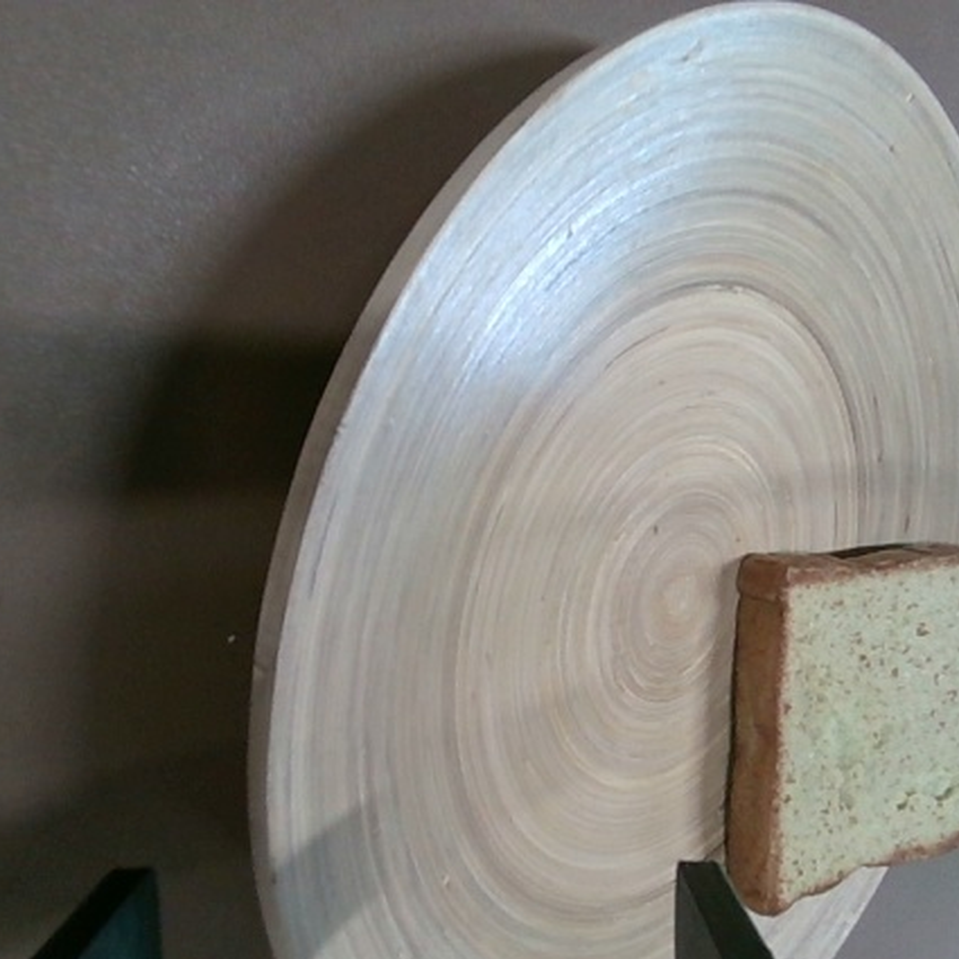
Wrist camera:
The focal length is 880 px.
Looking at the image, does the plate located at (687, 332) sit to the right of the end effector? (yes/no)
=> yes
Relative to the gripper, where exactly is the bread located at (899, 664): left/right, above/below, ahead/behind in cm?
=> right by 15.0 cm; up by 1.4 cm; forward by 12.6 cm
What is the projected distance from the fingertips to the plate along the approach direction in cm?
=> 7.4 cm
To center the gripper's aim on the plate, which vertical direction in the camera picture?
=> up
